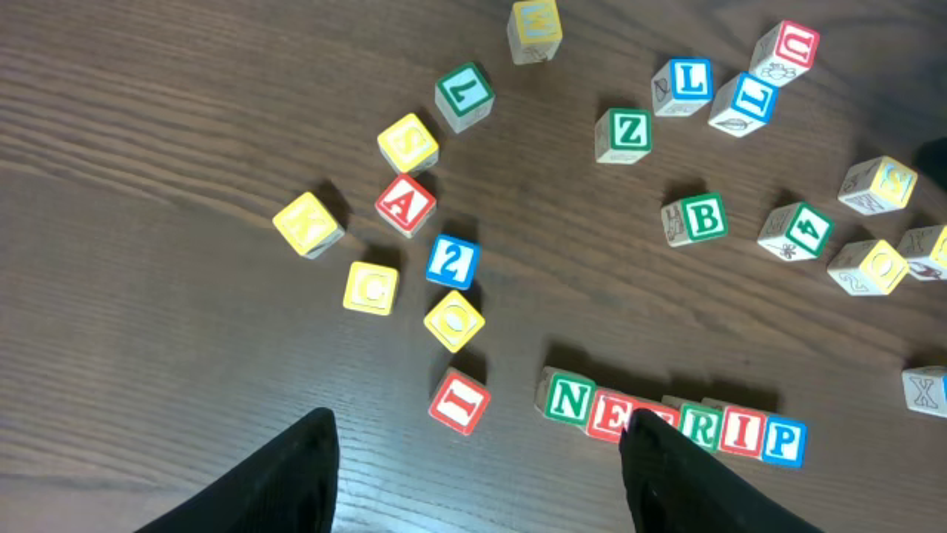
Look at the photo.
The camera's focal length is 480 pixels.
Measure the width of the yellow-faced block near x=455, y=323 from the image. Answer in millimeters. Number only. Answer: 30
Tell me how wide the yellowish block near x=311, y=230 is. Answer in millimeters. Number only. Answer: 30
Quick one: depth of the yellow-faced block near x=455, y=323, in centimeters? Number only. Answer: 30.8
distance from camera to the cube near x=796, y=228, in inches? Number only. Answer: 13.2
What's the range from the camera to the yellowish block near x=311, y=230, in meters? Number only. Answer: 0.304
